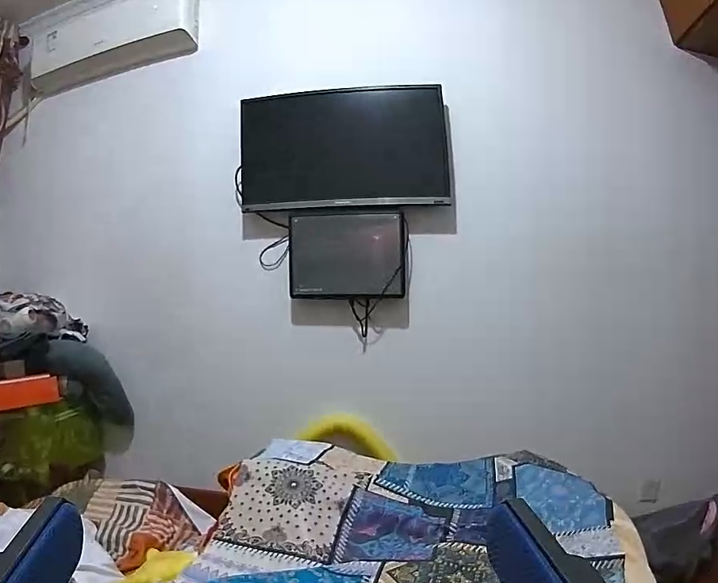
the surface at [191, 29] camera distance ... 176.0 centimetres
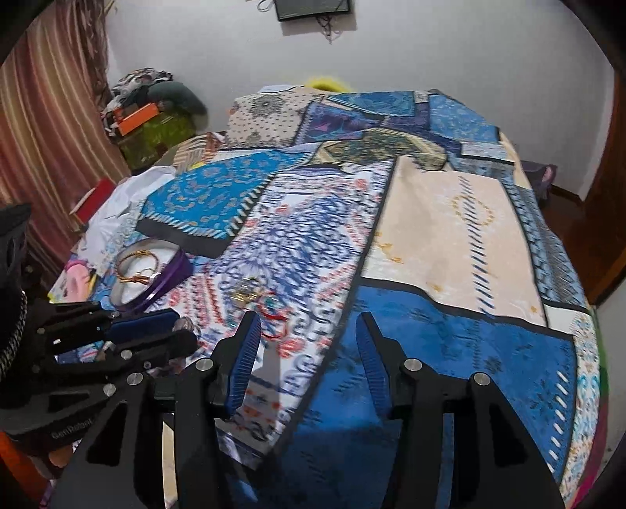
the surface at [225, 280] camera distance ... 17.9 centimetres
